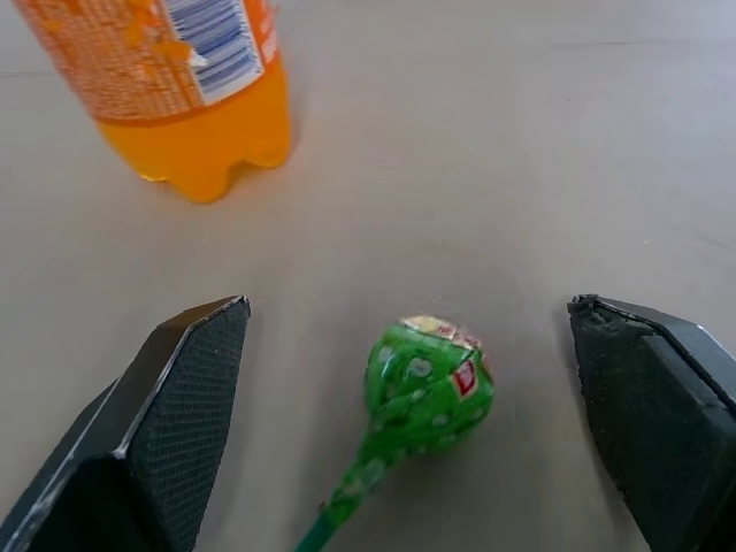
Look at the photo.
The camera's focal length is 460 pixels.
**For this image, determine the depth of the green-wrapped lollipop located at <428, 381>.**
83 mm.

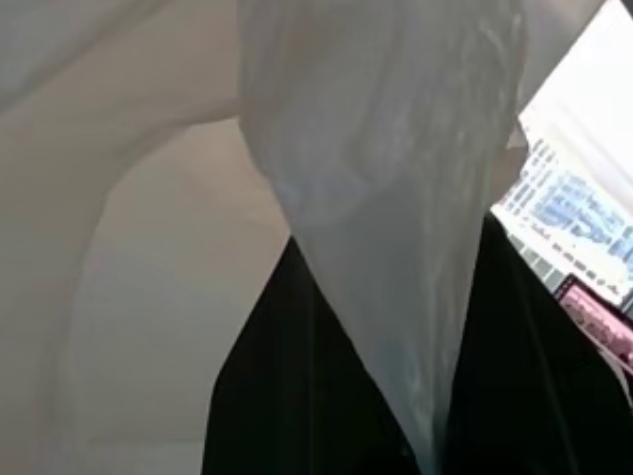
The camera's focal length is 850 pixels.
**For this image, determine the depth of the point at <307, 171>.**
66 mm.

